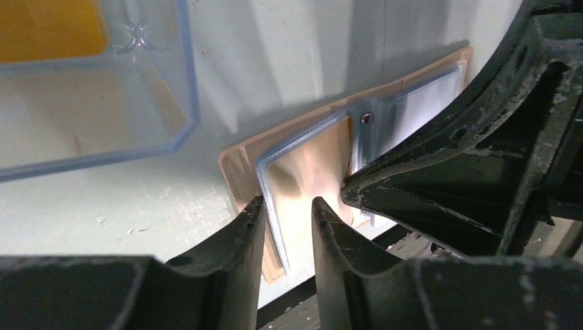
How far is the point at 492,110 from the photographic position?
0.10m

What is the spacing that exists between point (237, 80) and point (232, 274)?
0.08m

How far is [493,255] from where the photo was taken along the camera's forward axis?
0.428ft

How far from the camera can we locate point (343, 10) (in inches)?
4.98

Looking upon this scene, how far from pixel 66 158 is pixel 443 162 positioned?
5.56 inches

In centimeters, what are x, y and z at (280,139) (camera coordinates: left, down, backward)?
(0.5, -1.2, -14.5)

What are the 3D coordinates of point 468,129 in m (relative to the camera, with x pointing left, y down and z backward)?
(-0.062, -0.012, -0.107)

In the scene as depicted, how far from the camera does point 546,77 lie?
8.4 cm

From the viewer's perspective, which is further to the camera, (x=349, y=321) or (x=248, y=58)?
(x=248, y=58)

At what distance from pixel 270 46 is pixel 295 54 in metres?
0.01

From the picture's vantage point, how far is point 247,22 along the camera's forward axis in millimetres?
111

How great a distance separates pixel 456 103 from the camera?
0.13m

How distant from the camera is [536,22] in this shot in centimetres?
8.5

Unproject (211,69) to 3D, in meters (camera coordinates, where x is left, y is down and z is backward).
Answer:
(0.030, -0.035, -0.113)

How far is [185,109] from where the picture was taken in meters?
0.12

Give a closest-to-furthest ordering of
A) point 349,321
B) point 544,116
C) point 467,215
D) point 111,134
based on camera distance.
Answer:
point 349,321 < point 544,116 < point 111,134 < point 467,215

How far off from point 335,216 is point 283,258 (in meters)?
0.08

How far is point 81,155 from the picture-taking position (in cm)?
10.6

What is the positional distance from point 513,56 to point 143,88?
0.12 m

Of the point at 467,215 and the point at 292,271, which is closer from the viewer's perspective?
the point at 467,215

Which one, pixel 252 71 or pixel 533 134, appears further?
pixel 252 71

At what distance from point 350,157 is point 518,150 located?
0.269 ft

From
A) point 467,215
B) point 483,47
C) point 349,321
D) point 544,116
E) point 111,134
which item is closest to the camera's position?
point 349,321
